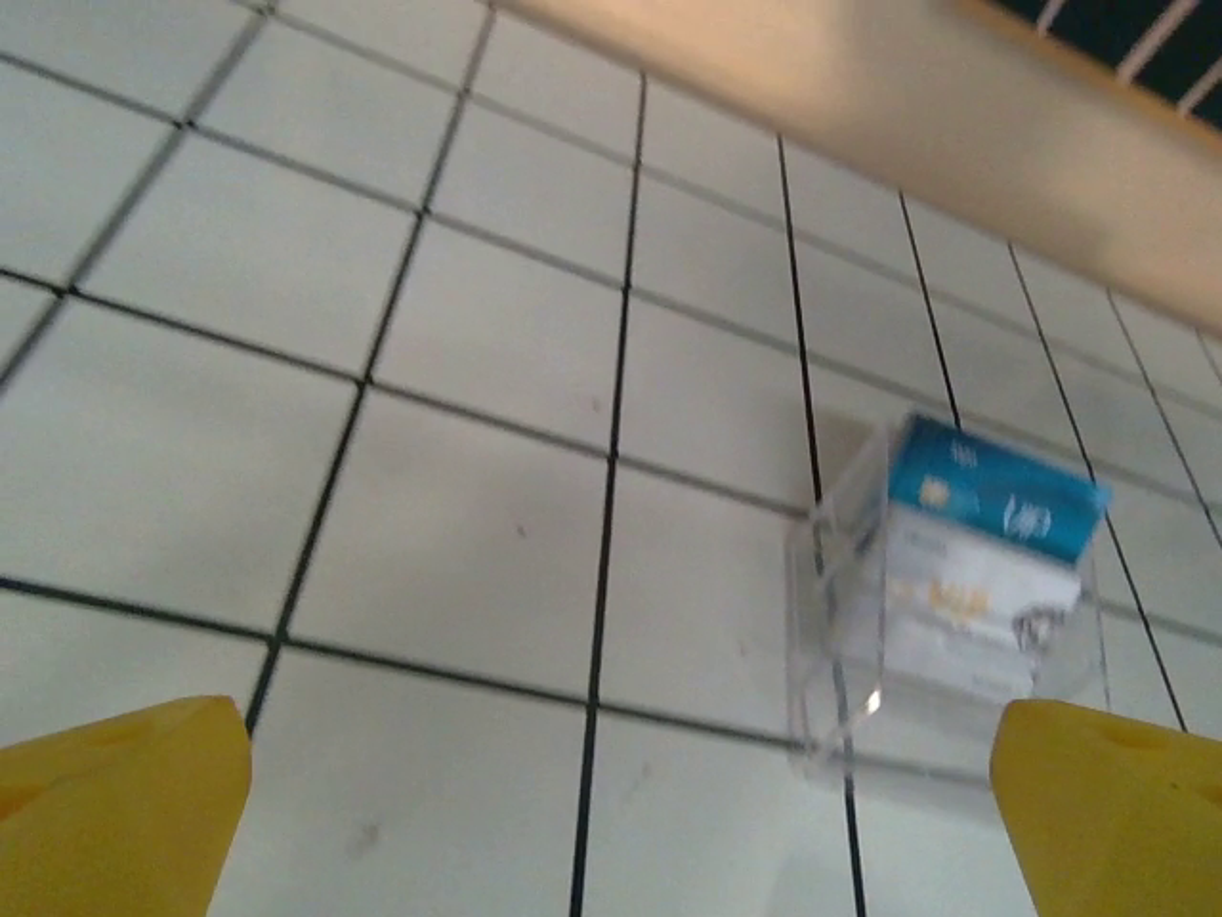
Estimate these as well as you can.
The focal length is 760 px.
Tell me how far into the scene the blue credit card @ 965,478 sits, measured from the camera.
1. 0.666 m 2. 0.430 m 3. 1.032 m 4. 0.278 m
4
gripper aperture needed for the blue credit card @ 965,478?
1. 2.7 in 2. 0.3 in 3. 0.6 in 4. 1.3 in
4
